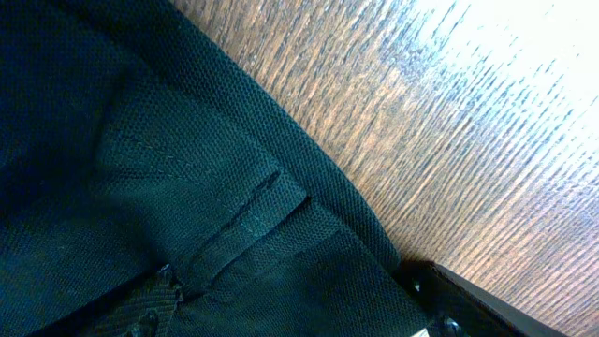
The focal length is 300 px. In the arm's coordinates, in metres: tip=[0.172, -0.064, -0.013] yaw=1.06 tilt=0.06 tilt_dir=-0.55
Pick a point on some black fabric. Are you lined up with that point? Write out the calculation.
Black fabric: pixel (163, 169)
Where the gripper would land: (296, 279)
Gap right in the image ≈ -0.033 m
Gap up in the image ≈ 0.040 m
Image right, in the arm's axes = (cos(yaw), sin(yaw)) = (cos(1.06), sin(1.06)) = (0.489, 0.872)
Image up, in the arm's axes = (-sin(yaw), cos(yaw)) = (-0.872, 0.489)
Move = gap right × image right + gap up × image up = -0.033 × (0.489, 0.872) + 0.040 × (-0.872, 0.489) = (-0.051, -0.009) m
New position = tip + move = (0.172, -0.064) + (-0.051, -0.009) = (0.121, -0.073) m
Distance to move = √((-0.051)² + (-0.009)²) = 0.052 m
Lined up (within 0.02 m)? 0.052 ≥ 0.02, so no
